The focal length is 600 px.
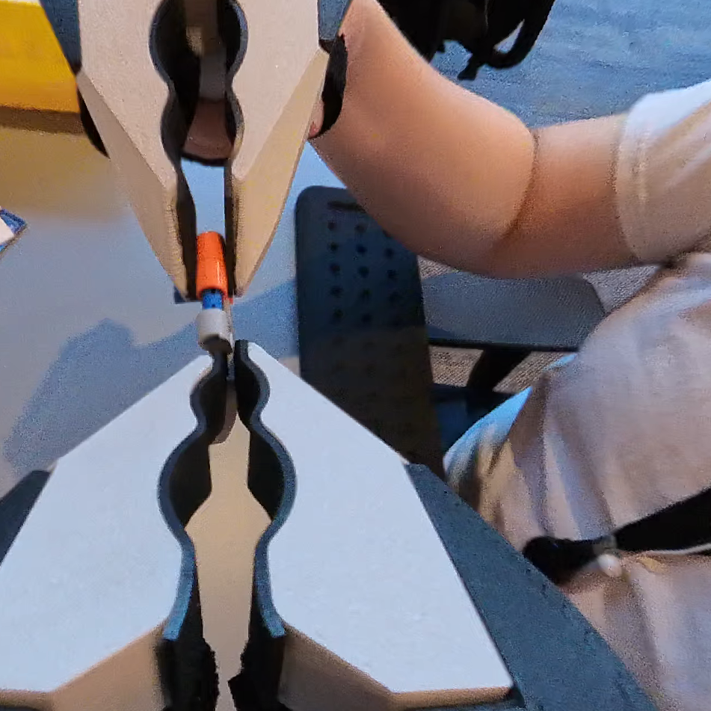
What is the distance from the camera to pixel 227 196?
143mm

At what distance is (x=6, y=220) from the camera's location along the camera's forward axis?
43.0 centimetres

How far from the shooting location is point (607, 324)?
1.395ft

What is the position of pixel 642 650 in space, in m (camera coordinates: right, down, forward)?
(0.141, 0.155, 0.334)

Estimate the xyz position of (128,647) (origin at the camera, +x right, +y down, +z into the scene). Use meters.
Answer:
(-0.026, 0.033, 0.062)

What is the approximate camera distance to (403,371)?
46.5 centimetres

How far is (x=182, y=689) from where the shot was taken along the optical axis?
0.232 feet

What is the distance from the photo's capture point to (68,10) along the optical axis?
0.152m

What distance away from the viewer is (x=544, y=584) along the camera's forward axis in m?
0.080

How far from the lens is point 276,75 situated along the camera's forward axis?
0.154 meters

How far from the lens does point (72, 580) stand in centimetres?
6.9
